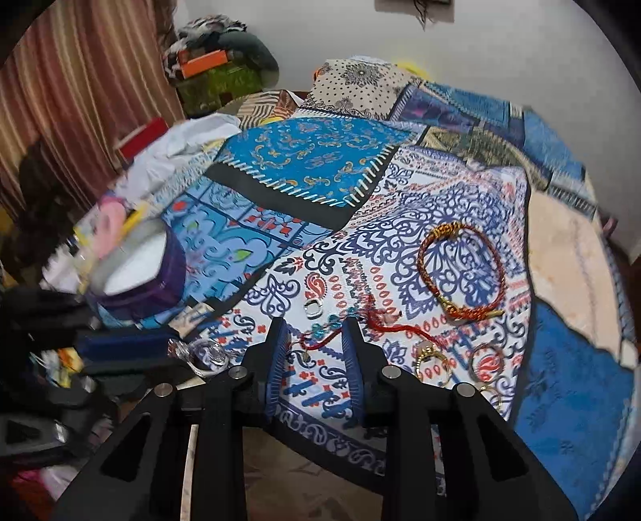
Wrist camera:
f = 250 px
Range to point <216, 146>? Report lengths in centimetres. Leave out the unit. 31.8
Does point <367, 196> appear closer to the camera than point <365, 73> in this picture? Reply YES or NO. YES
For this photo, is point <301, 349> or point <267, 171> closer to the camera? point <301, 349>
Depth reading at point <329, 463>? Report lengths in centimetres. Leave out the unit. 7.2
I'm wondering how far point <216, 146> is from point <301, 349>. Report lengths in centimetres. Leave out the unit. 32.6
Estimate how far from the lens point <387, 221> is. Report lengths in centimetres. Leave out the unit. 15.7
